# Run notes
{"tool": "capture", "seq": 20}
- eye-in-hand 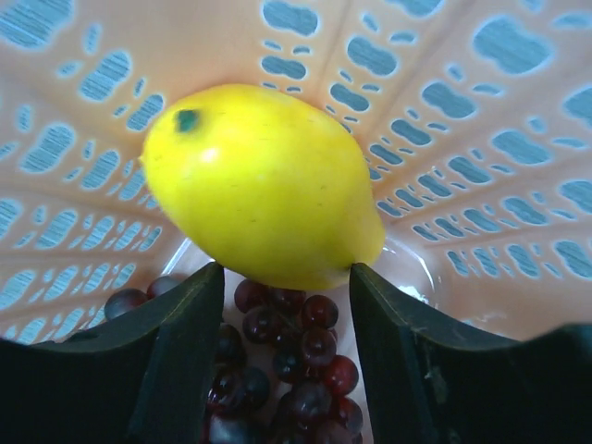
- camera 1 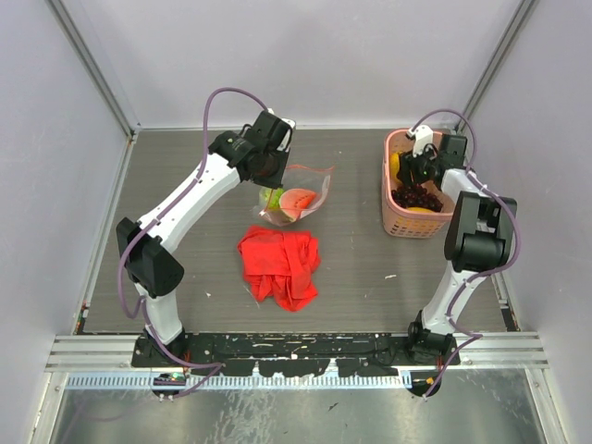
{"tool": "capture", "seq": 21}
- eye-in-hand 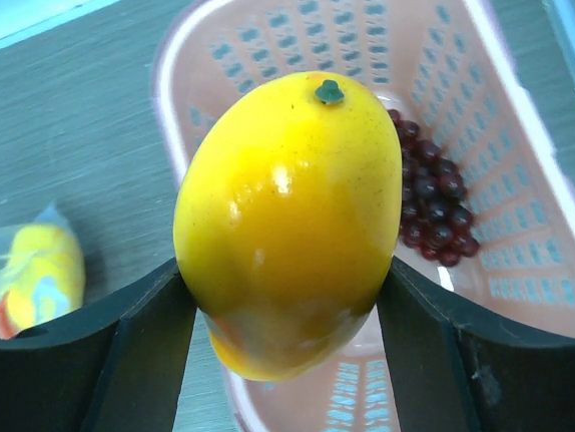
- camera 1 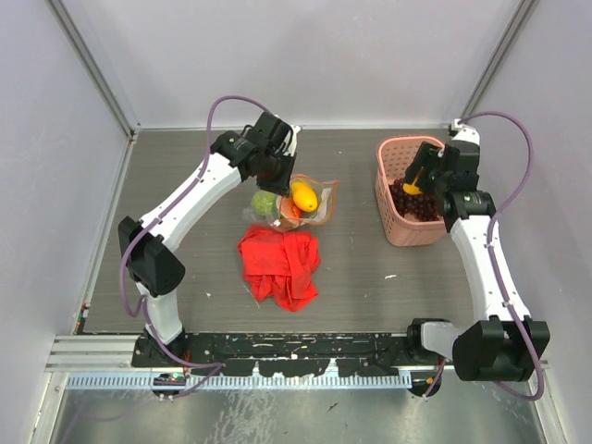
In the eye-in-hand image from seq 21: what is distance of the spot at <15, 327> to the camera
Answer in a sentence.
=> The camera sees the spot at <15, 327> at a depth of 32 cm.
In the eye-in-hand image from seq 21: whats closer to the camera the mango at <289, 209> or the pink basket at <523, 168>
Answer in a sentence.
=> The nearer to the camera, of the mango at <289, 209> and the pink basket at <523, 168>, is the mango.
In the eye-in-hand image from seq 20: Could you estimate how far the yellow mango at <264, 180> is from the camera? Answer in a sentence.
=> In camera coordinates, the yellow mango at <264, 180> has a depth of 10 cm.
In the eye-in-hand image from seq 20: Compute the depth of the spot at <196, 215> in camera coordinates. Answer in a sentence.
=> The photo places the spot at <196, 215> at a depth of 11 cm.
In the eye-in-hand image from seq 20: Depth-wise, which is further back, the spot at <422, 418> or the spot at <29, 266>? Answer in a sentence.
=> Of the spot at <422, 418> and the spot at <29, 266>, the more remote from the camera is the spot at <29, 266>.
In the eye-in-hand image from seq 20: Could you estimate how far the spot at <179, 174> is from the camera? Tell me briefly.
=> The scene depth at the spot at <179, 174> is 10 cm.
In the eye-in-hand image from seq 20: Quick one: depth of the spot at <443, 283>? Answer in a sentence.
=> Seen from the camera, the spot at <443, 283> lies at a depth of 20 cm.
